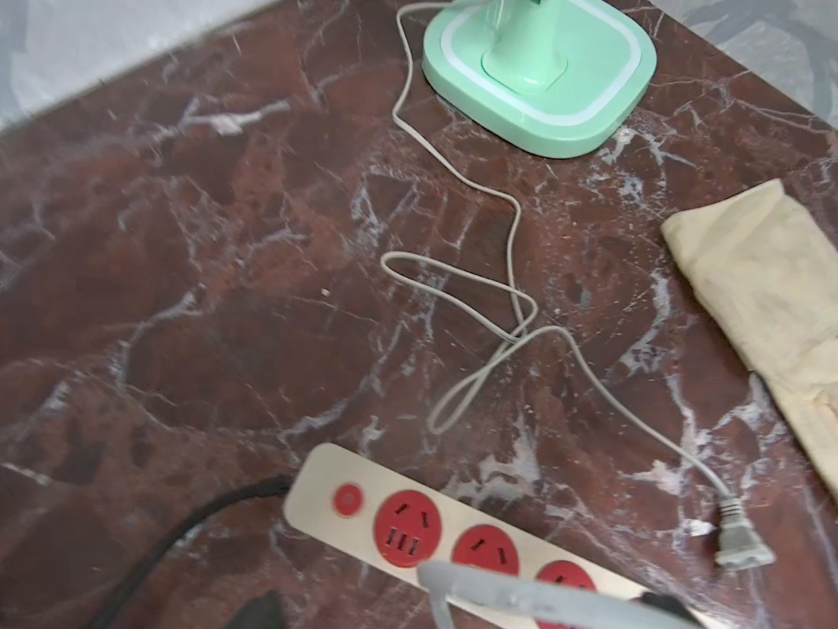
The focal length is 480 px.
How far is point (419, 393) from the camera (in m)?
0.32
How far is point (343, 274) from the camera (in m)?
0.35
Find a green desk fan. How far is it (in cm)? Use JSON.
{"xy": [539, 60], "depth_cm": 40.3}
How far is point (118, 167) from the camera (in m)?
0.37
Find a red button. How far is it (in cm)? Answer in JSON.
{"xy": [350, 493], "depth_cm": 26.0}
